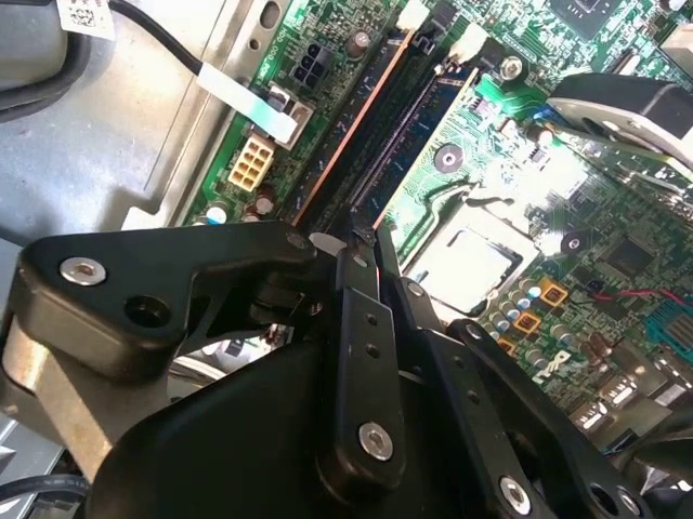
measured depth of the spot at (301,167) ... 166 millimetres
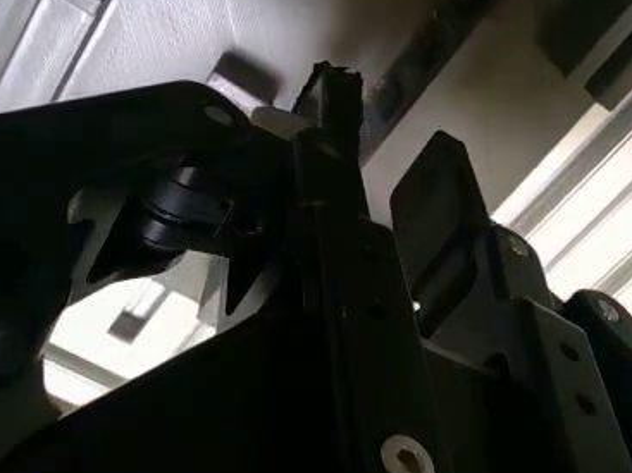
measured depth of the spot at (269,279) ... 101 millimetres
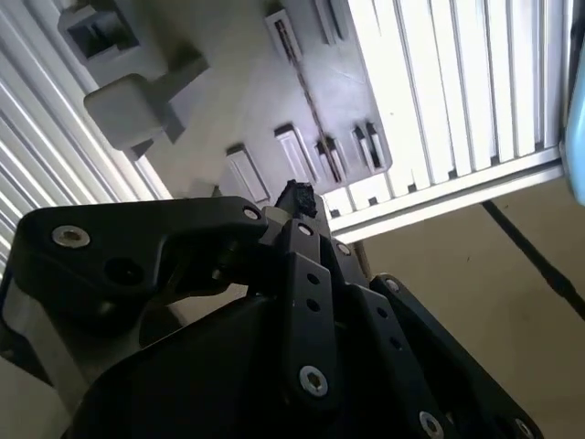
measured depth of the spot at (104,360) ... 63 millimetres
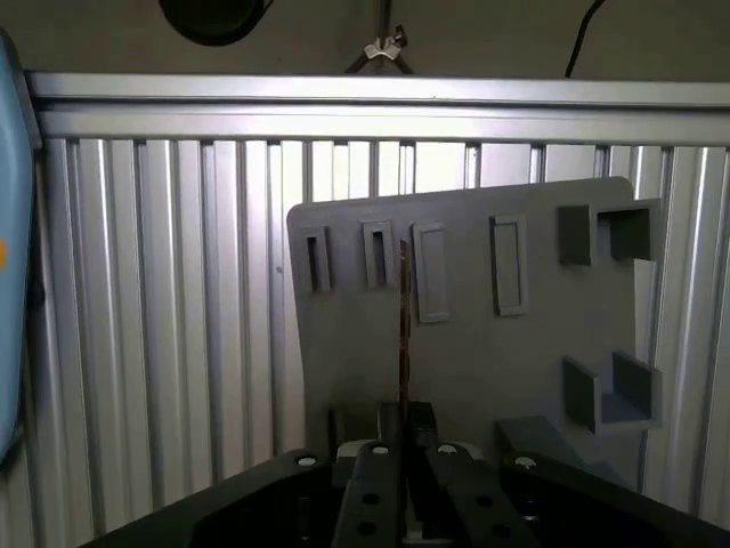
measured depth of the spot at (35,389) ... 281 millimetres
